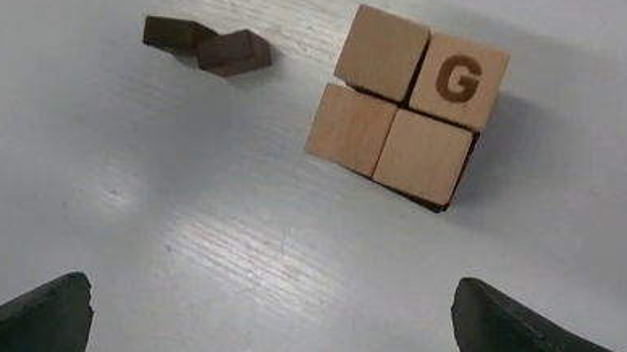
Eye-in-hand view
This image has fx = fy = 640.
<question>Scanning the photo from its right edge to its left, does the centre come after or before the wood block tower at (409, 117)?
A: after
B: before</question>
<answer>A</answer>
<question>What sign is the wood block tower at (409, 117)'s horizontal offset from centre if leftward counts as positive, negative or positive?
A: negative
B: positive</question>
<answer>A</answer>
